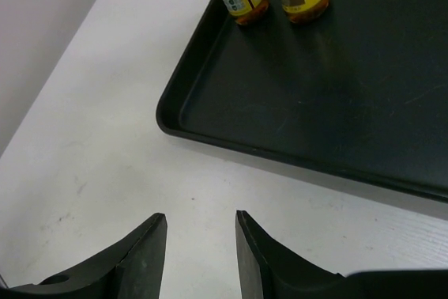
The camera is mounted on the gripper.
Relative to the fingertips, is the yellow bottle located at (x=246, y=3) or the black tray located at (x=350, y=94) nearer? Return JSON. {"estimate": "black tray"}
